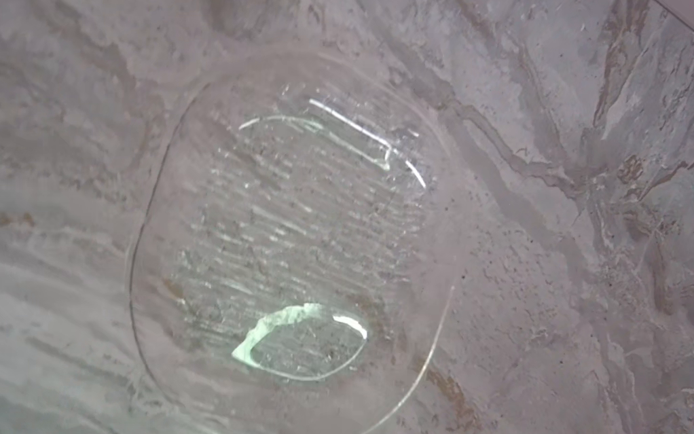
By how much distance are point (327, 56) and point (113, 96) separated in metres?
0.09

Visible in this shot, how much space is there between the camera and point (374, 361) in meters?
0.23

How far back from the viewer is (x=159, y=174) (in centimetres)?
16.6

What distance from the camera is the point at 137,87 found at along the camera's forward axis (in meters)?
0.16

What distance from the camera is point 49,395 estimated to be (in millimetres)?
145

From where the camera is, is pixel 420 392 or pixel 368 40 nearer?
pixel 368 40

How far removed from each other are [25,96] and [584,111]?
0.28 metres

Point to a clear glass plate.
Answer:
[290,253]

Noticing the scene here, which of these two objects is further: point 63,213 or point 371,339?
point 371,339

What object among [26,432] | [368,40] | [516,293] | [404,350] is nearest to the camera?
[26,432]

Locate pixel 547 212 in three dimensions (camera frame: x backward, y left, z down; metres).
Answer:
(-0.287, -0.111, 0.000)

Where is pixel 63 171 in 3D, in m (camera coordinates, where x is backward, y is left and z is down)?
(-0.148, 0.098, -0.015)

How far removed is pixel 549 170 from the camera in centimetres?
28.5

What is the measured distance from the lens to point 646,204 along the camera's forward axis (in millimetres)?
337

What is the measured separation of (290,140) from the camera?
19.6cm

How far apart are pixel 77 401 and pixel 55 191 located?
2.87 inches

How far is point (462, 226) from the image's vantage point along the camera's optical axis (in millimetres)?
252

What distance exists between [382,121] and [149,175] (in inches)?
4.24
